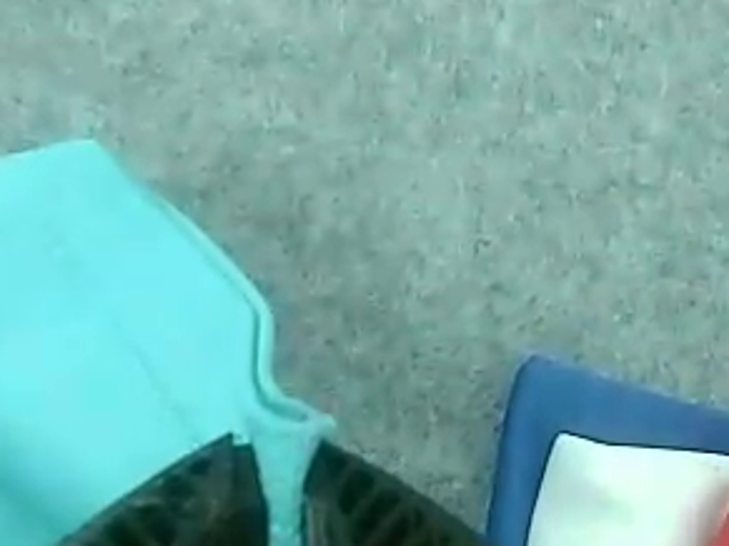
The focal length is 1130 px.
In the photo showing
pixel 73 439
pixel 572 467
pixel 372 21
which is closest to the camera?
pixel 73 439

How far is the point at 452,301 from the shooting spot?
23.2cm

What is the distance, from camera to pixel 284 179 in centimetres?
22.9

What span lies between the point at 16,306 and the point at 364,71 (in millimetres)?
92

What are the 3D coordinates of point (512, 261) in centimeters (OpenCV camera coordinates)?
(3.1, -0.2, 23.7)

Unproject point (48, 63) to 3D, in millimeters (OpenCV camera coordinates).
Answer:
(-61, -40, 222)

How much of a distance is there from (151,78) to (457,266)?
7.2 cm

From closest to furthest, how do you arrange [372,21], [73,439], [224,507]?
1. [224,507]
2. [73,439]
3. [372,21]

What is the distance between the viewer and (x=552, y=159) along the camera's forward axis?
245 millimetres

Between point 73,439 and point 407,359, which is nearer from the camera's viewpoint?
point 73,439

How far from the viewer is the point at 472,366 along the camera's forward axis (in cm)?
23.0

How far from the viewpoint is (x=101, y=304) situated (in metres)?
0.182

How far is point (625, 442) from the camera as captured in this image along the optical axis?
0.726 feet

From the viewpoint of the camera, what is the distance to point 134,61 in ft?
0.742

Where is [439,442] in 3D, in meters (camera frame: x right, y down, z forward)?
(0.015, 0.034, 0.225)

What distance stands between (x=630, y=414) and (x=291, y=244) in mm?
75

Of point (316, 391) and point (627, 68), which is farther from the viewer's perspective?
point (627, 68)

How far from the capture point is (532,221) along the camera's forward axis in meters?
0.240

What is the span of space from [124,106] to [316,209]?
4.3 cm

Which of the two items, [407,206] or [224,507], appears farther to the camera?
[407,206]

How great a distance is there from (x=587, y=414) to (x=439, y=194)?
2.13 inches

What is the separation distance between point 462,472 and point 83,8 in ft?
0.388

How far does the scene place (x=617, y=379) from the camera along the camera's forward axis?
0.237m
